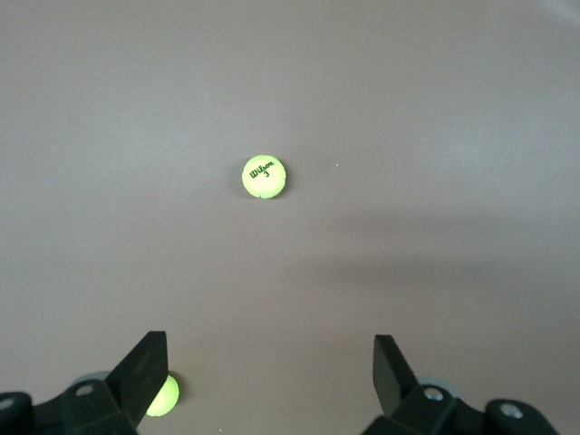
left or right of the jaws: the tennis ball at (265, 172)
It's left for the tennis ball at (265, 172).
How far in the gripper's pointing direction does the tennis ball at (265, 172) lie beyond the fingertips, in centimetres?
Around 38.2 centimetres to go.
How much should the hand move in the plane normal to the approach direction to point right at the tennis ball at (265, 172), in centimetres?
Shift 3.3 centimetres left and 10.3 centimetres up.
